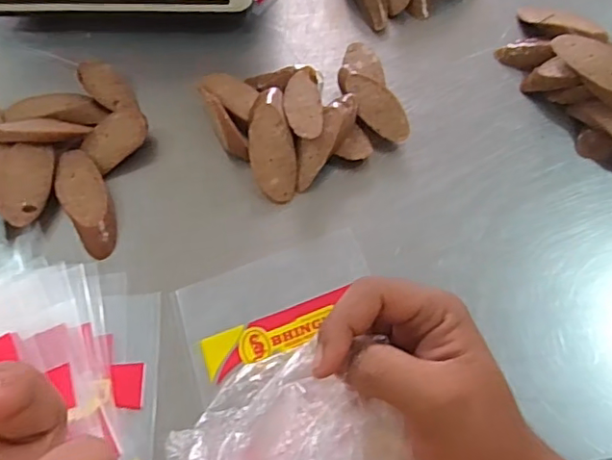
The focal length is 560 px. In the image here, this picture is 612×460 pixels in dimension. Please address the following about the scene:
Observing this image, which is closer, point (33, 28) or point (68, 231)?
point (68, 231)

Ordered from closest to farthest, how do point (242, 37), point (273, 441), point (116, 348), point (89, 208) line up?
1. point (273, 441)
2. point (116, 348)
3. point (89, 208)
4. point (242, 37)

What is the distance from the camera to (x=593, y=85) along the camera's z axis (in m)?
0.480

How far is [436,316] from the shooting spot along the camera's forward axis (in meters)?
0.306

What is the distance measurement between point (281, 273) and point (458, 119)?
0.723 feet

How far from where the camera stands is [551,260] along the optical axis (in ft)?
1.493

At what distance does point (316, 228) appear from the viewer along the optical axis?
479 millimetres

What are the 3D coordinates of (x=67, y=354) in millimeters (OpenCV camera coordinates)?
(-177, 90, 439)

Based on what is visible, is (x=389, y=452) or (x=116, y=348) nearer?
(x=389, y=452)

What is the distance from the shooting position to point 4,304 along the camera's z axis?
0.459m

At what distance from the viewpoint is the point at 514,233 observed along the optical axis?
1.525ft

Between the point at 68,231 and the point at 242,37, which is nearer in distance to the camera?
the point at 68,231

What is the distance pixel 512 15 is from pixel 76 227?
49.0 centimetres

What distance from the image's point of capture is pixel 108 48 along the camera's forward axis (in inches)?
23.69

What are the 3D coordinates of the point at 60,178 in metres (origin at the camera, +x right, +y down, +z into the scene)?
(-0.216, -0.048, 0.499)

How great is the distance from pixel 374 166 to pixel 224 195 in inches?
5.46

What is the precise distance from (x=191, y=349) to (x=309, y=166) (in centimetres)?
17.9

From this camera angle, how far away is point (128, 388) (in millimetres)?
433

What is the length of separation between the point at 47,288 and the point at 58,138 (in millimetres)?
140

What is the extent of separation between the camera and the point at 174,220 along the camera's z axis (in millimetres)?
499

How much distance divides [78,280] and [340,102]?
0.895 ft

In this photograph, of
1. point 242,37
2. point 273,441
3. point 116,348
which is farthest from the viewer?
point 242,37

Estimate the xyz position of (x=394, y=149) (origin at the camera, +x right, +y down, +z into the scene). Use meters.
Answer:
(0.082, -0.076, 0.506)
